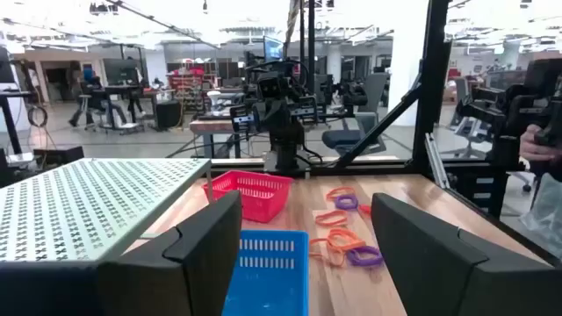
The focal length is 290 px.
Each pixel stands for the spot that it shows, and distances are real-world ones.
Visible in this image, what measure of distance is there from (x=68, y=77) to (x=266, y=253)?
4.788m

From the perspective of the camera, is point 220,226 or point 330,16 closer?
point 220,226

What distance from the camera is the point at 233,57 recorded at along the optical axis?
3.870 m

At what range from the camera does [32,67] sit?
375.3 cm

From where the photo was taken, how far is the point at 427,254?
73 millimetres

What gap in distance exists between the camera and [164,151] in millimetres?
3031

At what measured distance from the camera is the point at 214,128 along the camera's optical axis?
1516mm

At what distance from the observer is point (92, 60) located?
3.909 m

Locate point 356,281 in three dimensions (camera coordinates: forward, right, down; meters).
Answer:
(0.379, 0.098, 0.162)

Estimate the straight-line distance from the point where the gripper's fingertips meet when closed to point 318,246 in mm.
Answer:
376

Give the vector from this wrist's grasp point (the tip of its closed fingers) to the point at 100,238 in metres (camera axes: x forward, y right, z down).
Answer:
(0.125, -0.162, 0.046)

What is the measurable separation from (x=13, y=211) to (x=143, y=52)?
4272mm

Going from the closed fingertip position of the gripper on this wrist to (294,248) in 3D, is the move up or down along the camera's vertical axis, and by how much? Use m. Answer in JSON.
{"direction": "down", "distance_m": 0.097}

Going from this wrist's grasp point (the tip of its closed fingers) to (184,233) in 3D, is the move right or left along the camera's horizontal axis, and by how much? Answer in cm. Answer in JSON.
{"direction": "left", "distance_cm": 3.5}

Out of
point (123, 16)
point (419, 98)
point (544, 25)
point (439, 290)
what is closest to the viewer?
point (439, 290)

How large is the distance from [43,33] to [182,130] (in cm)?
220.4

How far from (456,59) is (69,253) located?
4.075 meters

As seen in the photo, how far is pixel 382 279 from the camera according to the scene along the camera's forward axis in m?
0.382

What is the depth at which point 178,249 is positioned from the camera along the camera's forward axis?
6.3cm

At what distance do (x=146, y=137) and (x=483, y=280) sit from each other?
3.903m

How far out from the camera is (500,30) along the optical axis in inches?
126.82

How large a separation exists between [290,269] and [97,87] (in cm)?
449.8

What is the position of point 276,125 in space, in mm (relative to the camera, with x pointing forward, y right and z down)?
(625, -15, -77)

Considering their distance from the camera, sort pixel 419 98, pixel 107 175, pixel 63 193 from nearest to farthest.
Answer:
pixel 63 193 < pixel 107 175 < pixel 419 98

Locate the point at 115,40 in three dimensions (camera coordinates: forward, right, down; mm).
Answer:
(3795, -2256, -1609)

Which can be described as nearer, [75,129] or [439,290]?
[439,290]

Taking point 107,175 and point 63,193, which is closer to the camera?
point 63,193
